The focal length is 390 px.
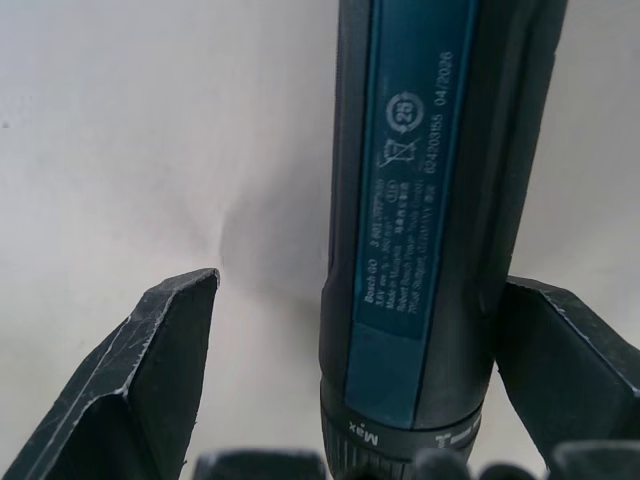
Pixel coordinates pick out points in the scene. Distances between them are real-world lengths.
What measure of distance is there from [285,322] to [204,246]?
0.031 m

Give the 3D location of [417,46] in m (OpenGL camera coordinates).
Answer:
(0.013, 0.028, -0.056)

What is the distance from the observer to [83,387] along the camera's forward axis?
0.058m

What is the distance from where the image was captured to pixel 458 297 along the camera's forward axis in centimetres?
6.8

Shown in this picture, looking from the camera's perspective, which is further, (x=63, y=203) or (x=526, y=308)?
(x=63, y=203)

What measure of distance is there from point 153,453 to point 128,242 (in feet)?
0.199

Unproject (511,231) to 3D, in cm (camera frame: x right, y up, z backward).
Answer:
(3.2, 0.1, -6.8)

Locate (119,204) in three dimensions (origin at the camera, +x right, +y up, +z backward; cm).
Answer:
(-5.4, 0.9, -10.2)

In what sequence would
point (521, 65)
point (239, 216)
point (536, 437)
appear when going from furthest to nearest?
point (239, 216) → point (536, 437) → point (521, 65)

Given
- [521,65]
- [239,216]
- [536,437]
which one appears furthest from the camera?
[239,216]

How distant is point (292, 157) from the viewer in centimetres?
9.2

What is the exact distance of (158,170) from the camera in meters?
0.097

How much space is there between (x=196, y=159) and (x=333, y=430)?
0.073 metres

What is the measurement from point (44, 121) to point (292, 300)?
7.7cm

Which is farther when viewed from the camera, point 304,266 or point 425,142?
point 304,266

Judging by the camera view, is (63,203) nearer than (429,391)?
No

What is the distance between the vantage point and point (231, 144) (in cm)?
9.2

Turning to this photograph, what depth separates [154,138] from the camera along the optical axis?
0.094 m

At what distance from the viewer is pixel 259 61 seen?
84 millimetres

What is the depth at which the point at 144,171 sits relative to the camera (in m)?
0.097

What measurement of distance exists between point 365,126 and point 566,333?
0.050 metres

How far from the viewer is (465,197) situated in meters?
0.061
